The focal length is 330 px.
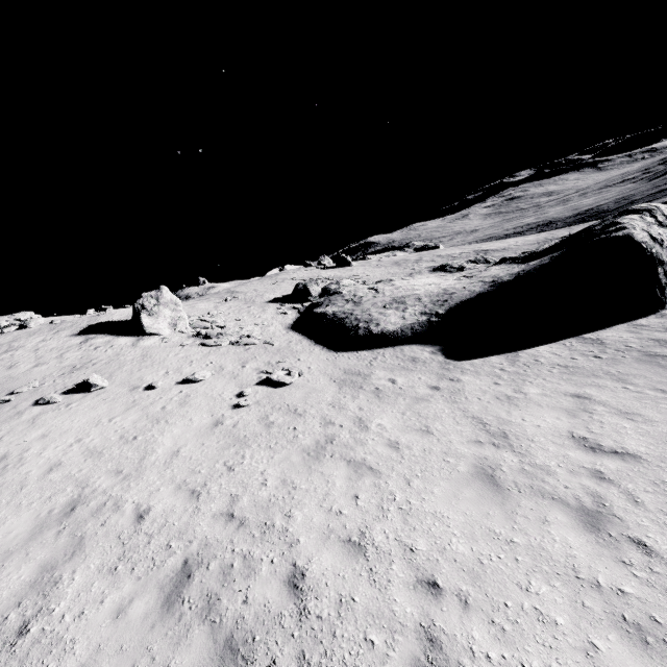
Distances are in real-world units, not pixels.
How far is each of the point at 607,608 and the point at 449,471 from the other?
3.22 meters

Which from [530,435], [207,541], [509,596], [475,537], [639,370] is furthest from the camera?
[639,370]

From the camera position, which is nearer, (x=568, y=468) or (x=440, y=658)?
(x=440, y=658)

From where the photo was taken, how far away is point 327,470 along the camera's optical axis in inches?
310

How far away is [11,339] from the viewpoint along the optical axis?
22312 millimetres

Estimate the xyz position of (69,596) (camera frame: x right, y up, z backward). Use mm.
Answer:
(-4357, -4340, -5500)

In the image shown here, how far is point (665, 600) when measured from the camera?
4090mm

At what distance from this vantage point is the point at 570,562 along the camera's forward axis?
4773 mm

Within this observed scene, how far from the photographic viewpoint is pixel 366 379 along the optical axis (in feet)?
45.3

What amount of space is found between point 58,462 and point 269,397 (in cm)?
649

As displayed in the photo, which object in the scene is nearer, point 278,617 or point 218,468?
point 278,617

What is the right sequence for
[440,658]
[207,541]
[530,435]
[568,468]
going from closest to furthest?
1. [440,658]
2. [207,541]
3. [568,468]
4. [530,435]

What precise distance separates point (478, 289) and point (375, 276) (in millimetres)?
26780

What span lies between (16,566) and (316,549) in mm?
5757

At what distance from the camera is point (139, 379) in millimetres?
15383

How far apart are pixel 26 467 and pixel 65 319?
23.1m

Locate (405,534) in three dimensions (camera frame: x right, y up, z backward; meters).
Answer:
(1.24, -3.42, -5.69)

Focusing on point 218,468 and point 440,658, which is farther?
point 218,468

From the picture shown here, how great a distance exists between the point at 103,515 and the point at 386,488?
246 inches

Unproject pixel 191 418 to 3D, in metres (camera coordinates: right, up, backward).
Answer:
(-4.99, -2.98, -11.69)

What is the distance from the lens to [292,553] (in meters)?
5.66

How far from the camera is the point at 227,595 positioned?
5.10 meters

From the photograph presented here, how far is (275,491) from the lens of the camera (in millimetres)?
7406
